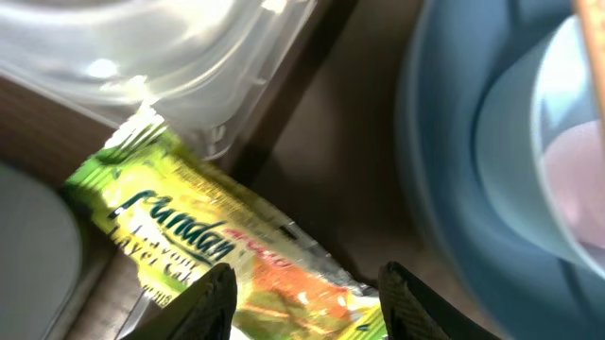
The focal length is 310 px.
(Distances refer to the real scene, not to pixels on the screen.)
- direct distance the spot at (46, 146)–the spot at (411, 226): 161 millimeters
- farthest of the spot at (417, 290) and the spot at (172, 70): The spot at (172, 70)
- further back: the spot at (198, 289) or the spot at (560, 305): The spot at (560, 305)
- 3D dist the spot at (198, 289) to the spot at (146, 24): 110 millimeters
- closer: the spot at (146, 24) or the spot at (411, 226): The spot at (146, 24)
